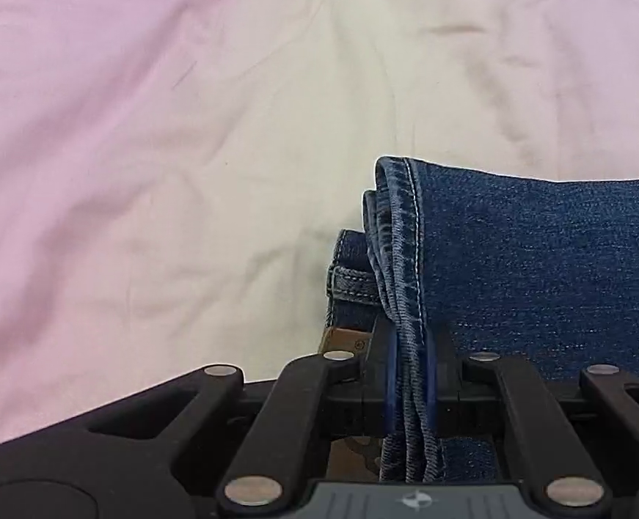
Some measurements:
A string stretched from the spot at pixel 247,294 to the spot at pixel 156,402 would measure 6.0 inches.
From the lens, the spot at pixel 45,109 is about 11.0 inches away.
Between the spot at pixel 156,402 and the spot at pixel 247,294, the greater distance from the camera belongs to the spot at pixel 247,294.
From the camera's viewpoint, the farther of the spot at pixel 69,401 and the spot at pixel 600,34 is the spot at pixel 600,34.
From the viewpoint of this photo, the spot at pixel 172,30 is 13.3 inches away.
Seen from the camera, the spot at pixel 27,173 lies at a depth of 10.3 inches.
